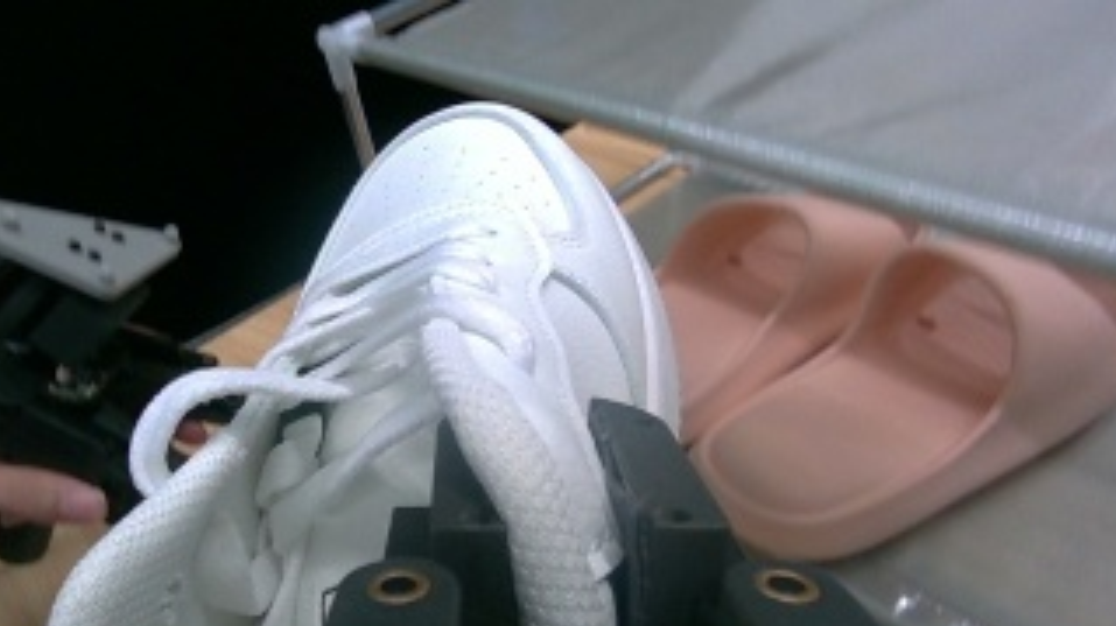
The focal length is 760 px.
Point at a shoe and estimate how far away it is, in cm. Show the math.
Pixel: (984, 358)
Endpoints: (865, 296), (984, 485)
Apparent size = √((984 - 865)² + (485 - 296)²) = 223 px
True size ≈ 10.3 cm
Depth = focal length · true size / apparent size = 760 · 10.3 / 223 = 35.1 cm
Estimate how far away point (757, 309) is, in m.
0.408
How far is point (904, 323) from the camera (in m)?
0.388
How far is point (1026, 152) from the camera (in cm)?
20.8
